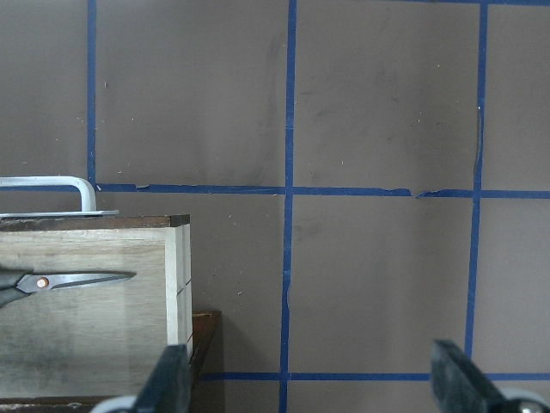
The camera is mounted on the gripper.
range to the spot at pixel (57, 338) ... 37.5 centimeters
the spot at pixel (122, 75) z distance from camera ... 48.4 centimeters
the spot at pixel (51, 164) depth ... 48.9 centimeters
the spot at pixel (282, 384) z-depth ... 51.3 centimeters
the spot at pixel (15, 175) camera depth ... 48.8 centimeters
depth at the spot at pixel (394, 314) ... 51.1 centimeters
